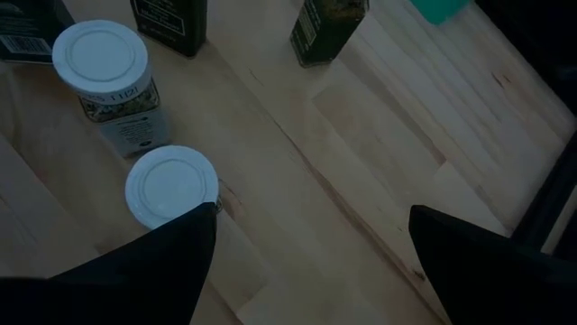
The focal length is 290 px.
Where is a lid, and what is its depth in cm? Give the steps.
Location: (173, 180)
Opposite edges: (127, 201), (210, 164)
Span in pixels = sqrt((210 - 127)^2 + (201 - 164)^2) = 91 px
True span: about 4.3 cm
Distance = focal length * true span / span in pixels = 290 * 4.3 / 91 = 13.7 cm
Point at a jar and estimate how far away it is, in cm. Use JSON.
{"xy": [99, 51], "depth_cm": 15.4}
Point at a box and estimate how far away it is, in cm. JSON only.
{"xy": [34, 19], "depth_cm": 20.3}
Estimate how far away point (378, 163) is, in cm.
31.3
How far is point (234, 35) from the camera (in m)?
0.30
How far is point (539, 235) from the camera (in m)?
0.33
